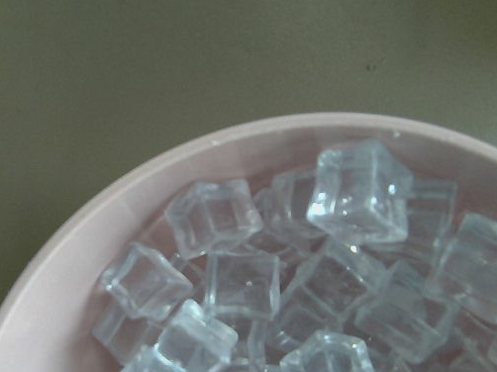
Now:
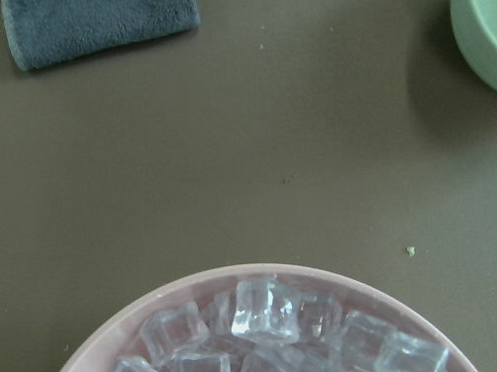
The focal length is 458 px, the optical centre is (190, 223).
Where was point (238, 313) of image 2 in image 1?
[317, 192]
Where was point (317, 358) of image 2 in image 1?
[407, 273]
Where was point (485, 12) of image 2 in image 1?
out of view
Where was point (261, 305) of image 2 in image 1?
[356, 180]
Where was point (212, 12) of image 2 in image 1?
out of view
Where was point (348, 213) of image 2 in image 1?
[441, 111]
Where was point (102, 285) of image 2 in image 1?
[113, 164]
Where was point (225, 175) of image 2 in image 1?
[288, 42]
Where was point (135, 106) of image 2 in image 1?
out of view
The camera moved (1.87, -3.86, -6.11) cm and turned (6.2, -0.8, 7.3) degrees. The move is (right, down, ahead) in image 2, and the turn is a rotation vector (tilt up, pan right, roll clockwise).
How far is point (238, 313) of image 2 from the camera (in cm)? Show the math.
In image 1: (317, 192)
Lens distortion: small
Without the rotation = (317, 192) rotated by (-6.2, 0.8, -7.3) degrees = (322, 225)
Parallax in y = 225 − 313 = -88 px
Pixels from centre = 225 − 223 = 2 px
Depth = (focal length × move down − pixels from centre × move ahead) ÷ parallax = (458 × (-3.86) − 2 × (-6.11)) ÷ (-88) = (-1767.88 − (-12.22)) ÷ (-88) = -1755.66 ÷ (-88) = 20.0 cm
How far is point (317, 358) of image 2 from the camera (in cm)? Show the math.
In image 1: (407, 273)
Lens distortion: small
Without the rotation = (407, 273) rotated by (-6.2, 0.8, -7.3) degrees = (426, 295)
Parallax in x = 426 − 317 = 109 px
Pixels from centre = 426 − 190 = 236 px
Depth = (focal length × move right − pixels from centre × move ahead) ÷ parallax = (458 × 1.87 − 236 × (-6.11)) ÷ 109 = (856.46 − (-1441.96)) ÷ 109 = 2298.42 ÷ 109 = 21.1 cm
